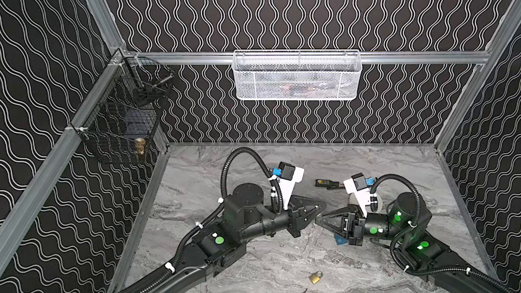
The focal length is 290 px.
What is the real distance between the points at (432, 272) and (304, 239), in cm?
46.2
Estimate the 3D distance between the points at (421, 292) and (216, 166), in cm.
83.4
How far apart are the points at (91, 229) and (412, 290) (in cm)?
93.7
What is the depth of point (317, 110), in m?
1.14
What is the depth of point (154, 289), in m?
0.45
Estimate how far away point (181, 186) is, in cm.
109.4
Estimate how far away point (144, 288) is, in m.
0.44
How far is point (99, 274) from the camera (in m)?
0.85
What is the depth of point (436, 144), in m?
1.25
